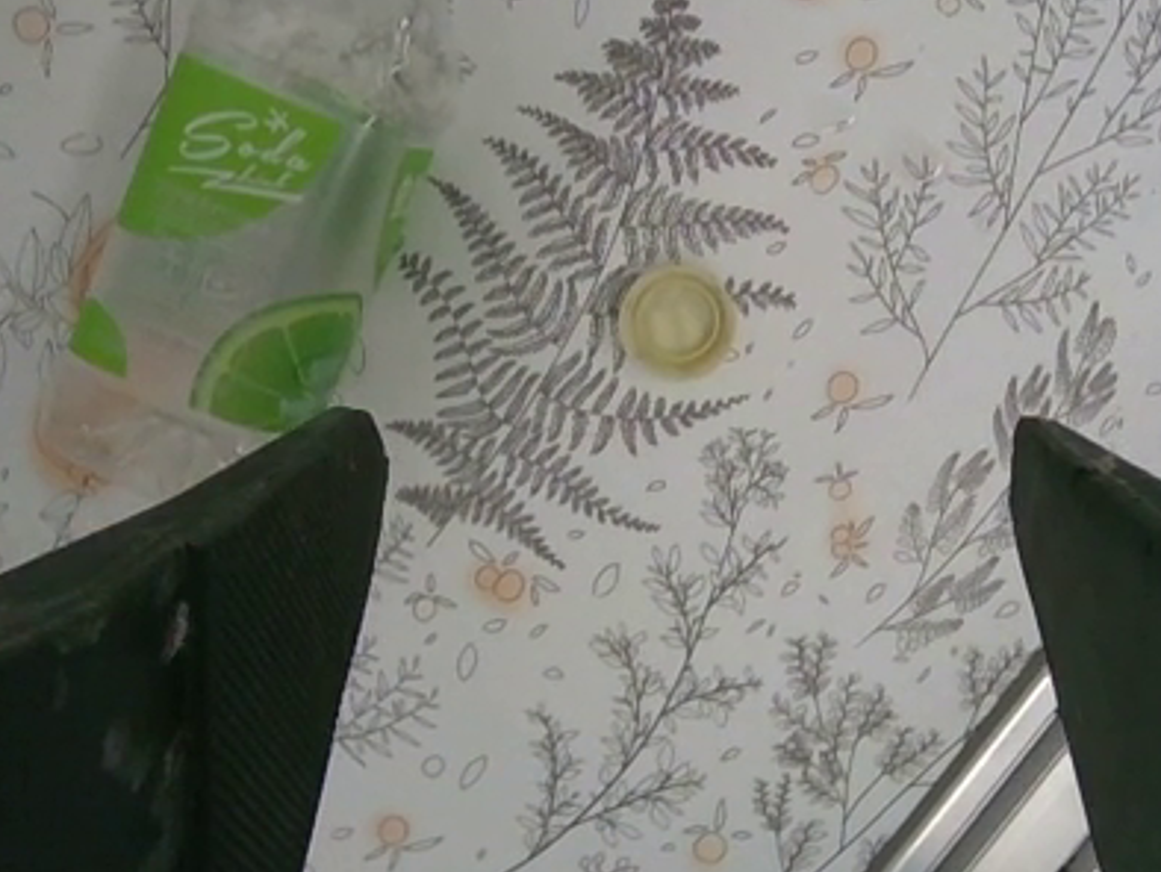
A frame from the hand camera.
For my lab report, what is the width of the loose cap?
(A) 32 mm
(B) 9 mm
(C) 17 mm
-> A
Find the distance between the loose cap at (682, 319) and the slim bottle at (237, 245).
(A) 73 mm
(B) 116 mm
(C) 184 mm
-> B
